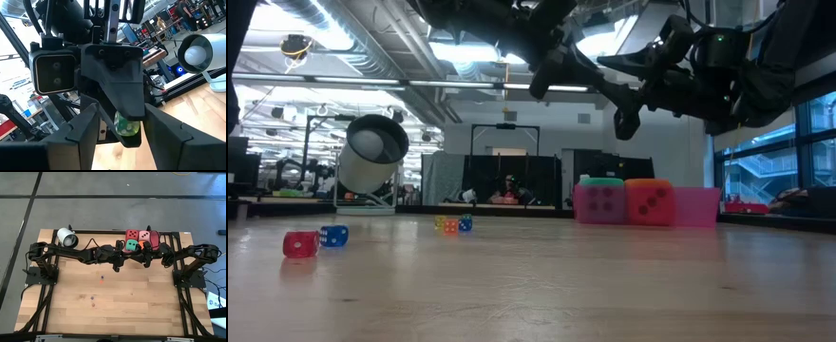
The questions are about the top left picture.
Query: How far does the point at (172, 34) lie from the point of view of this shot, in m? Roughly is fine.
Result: That's 4.63 meters.
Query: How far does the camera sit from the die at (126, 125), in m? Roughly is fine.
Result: 0.11 meters from the camera.
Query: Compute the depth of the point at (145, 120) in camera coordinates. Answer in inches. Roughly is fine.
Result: 4 inches.
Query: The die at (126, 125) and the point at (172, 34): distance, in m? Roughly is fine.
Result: Roughly 5.09 meters.
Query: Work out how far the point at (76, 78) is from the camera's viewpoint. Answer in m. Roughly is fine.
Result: 0.16 meters.
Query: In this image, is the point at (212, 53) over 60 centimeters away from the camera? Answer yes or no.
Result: no
